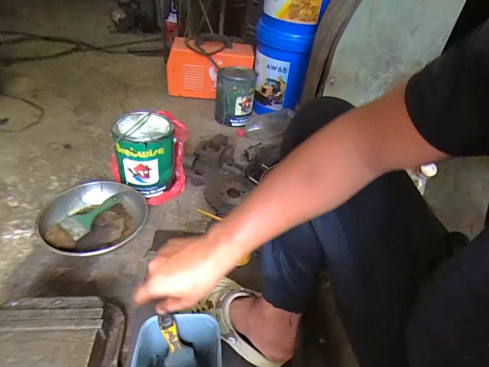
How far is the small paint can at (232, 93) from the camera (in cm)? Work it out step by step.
Edge pixels: (237, 66), (230, 127)
Actual size ≈ 26.5 cm
Size in pixels = √((237 - 230)² + (127 - 66)²) = 61 px
Focal length ≈ 290 px
Depth = focal length × actual size / size in pixels = 290 × 26.5 / 61 = 126.0 cm
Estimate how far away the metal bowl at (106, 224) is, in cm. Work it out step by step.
Edge pixels: (37, 232), (146, 201)
Actual size ≈ 29.5 cm
Size in pixels = √((146 - 37)² + (232 - 201)²) = 113 px
Depth = focal length × actual size / size in pixels = 290 × 29.5 / 113 = 75.7 cm
